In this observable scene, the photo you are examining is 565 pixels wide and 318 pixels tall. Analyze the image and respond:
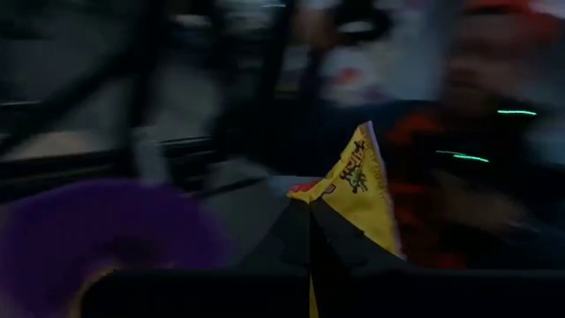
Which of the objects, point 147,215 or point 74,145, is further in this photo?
point 74,145

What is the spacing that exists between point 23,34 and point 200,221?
2309 millimetres

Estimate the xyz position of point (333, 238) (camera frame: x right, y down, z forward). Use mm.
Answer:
(12, 19, 73)

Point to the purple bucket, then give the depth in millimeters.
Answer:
[88, 234], 273 millimeters

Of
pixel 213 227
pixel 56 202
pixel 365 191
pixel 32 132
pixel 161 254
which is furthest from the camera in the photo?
pixel 32 132

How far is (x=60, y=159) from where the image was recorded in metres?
0.441

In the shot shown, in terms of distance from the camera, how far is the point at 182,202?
31.3cm

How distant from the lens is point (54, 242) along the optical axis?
23.7cm

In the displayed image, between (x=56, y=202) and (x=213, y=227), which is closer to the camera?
(x=56, y=202)

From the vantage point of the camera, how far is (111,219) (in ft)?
0.963

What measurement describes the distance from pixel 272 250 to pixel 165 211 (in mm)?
287

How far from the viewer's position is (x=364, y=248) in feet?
0.217

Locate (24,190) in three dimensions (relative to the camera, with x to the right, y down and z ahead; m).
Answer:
(-0.350, 0.038, 0.380)

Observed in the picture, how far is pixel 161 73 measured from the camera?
45.7 cm

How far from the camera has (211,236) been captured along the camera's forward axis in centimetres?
29.5

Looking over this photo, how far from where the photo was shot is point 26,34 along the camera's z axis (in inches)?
70.78

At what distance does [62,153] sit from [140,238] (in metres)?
0.252

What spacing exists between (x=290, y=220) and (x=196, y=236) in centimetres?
25.5
